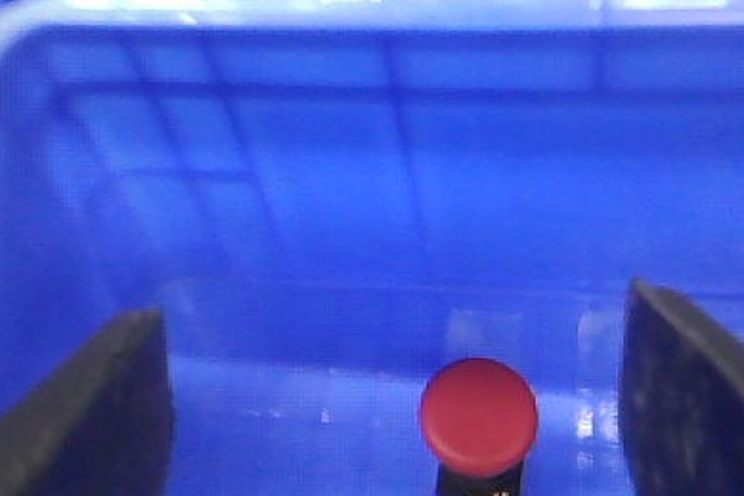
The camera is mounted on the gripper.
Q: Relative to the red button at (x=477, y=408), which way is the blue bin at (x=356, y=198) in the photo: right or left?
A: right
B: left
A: B
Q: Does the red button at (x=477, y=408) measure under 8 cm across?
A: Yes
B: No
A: A
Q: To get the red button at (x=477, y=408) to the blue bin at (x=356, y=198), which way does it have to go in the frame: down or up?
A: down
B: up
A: B
